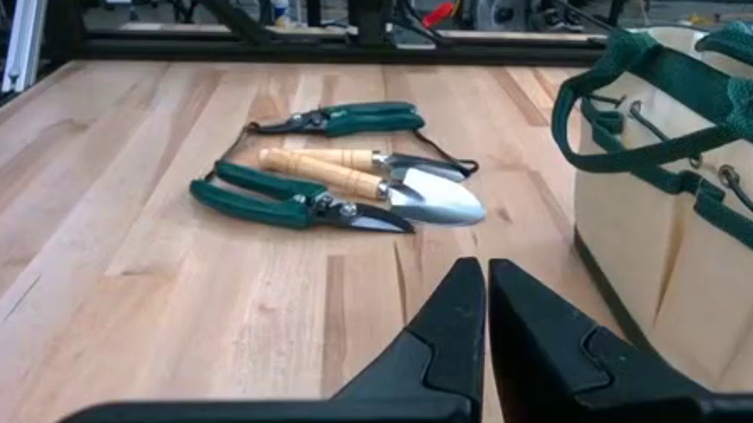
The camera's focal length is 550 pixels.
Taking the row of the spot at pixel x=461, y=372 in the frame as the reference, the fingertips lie above it.
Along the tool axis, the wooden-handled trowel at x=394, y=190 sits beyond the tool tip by 289 mm.
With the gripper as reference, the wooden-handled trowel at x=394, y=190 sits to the left.
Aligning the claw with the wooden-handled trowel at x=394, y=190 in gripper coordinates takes 47 mm to the left and 86 mm down.
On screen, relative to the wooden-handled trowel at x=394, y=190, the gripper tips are lower.
